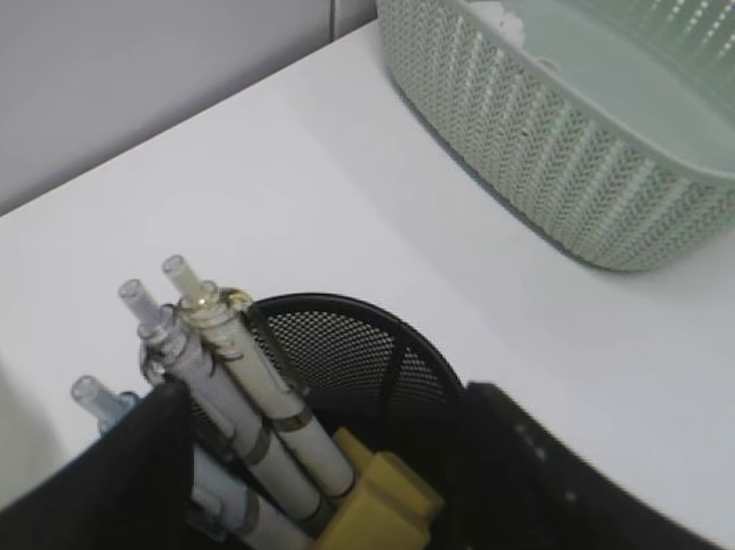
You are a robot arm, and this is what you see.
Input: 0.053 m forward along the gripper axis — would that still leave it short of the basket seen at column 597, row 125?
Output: Yep
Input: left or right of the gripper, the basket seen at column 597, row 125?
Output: right
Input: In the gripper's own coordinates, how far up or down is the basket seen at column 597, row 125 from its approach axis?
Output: Up: 0.035 m
